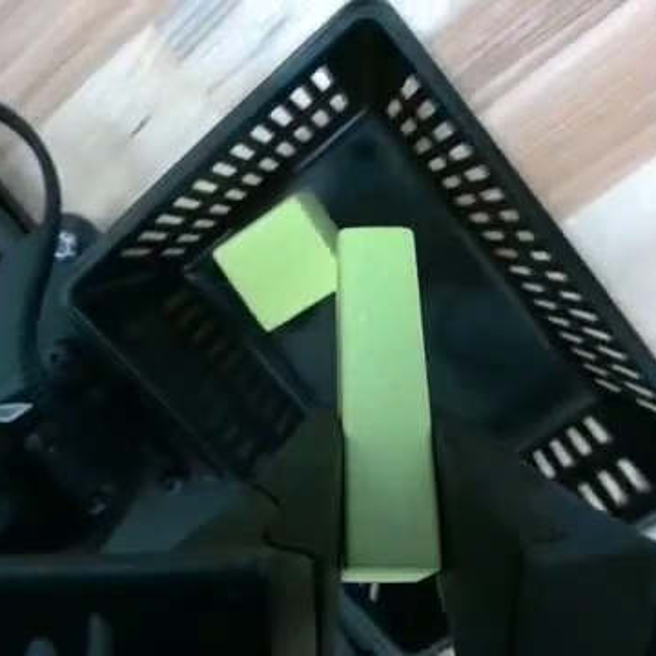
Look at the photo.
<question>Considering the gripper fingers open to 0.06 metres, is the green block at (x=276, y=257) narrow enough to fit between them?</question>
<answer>yes</answer>
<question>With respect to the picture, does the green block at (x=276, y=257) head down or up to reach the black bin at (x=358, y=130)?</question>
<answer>up</answer>
